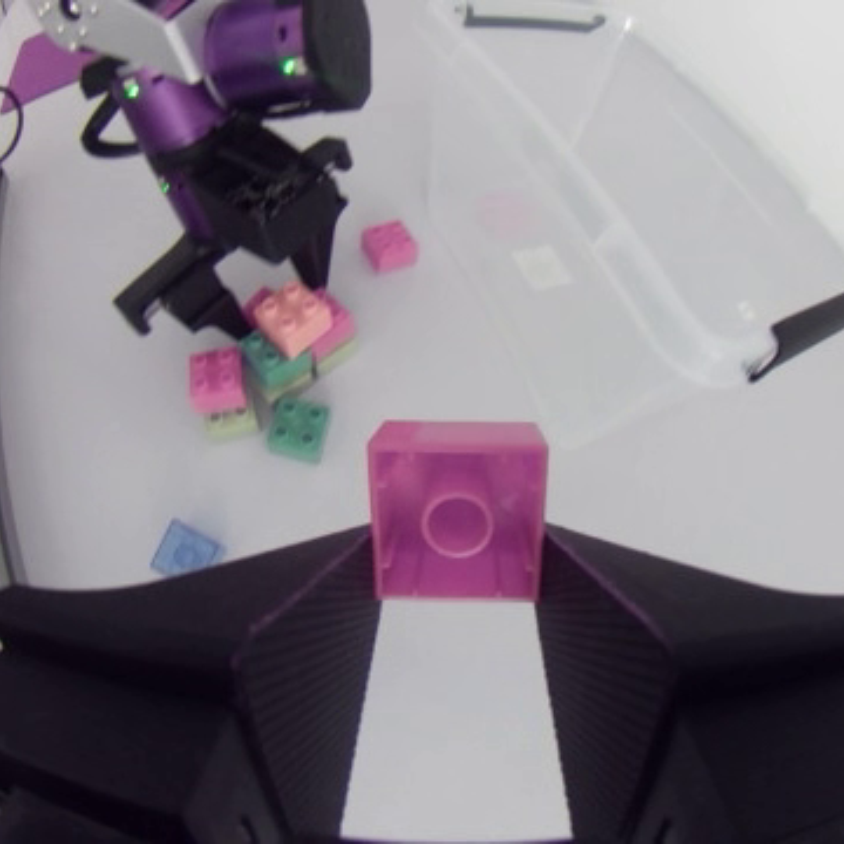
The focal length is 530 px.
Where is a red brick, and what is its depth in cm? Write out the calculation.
Location: (460, 509)
Opposite edges: (370, 509), (541, 512)
Size in pixels = √((541 − 370)² + (512 − 509)²) = 171 px
True size ≈ 3.1 cm
Depth = focal length × true size / size in pixels = 530 × 3.1 / 171 = 9.6 cm
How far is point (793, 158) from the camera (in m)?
0.564
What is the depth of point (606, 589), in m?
0.061
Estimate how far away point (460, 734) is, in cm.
25.8
